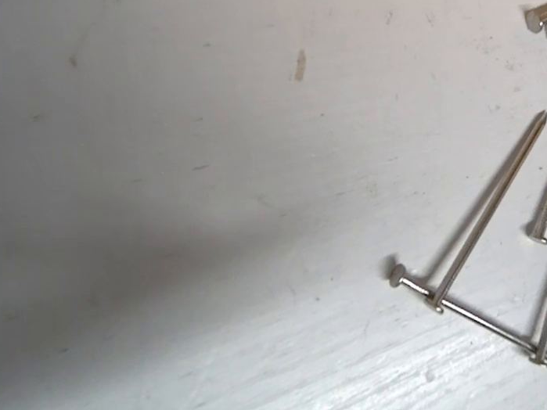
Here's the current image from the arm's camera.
the tabletop at x=69, y=86 depth estimate (meters):
0.139
point x=127, y=267 camera range (meters):
0.145
distance point x=463, y=18 to the tabletop at x=69, y=86 (meters):
0.107
point x=508, y=127 depth (from camera) (meters):
0.160
camera-to-point x=502, y=246 distance (meters):
0.163
point x=177, y=102 depth (meters):
0.143
point x=480, y=195 camera range (meters):
0.160
lens-to-point x=463, y=18 distance (meters):
0.154
